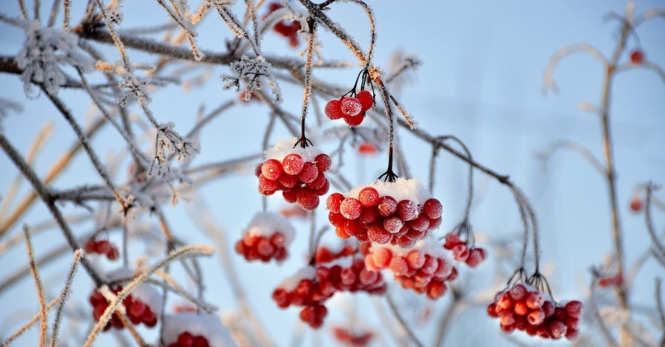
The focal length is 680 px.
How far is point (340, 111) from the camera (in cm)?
33.0
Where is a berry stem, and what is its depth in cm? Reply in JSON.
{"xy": [307, 84], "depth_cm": 30.9}
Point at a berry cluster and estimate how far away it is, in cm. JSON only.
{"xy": [385, 213], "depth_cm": 32.8}
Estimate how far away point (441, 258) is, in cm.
42.0
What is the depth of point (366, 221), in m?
0.331
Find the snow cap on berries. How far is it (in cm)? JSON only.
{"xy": [397, 190], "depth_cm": 33.8}
